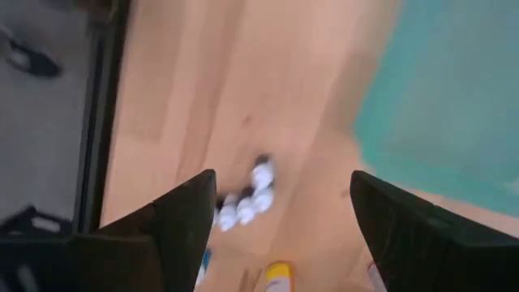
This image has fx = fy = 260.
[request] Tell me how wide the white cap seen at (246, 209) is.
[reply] approximately 1.8 centimeters
